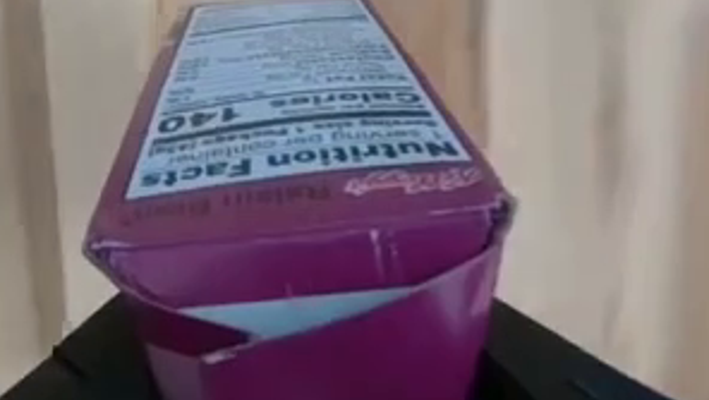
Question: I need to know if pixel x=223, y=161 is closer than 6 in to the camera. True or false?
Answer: true

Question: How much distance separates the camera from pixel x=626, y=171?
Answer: 9.4 in

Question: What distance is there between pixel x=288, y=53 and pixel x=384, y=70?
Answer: 0.6 in

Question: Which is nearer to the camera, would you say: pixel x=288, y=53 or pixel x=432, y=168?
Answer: pixel x=432, y=168

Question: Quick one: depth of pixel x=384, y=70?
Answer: 3.8 in

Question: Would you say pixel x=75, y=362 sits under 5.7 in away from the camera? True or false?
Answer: true

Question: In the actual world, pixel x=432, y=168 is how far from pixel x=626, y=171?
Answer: 7.1 in

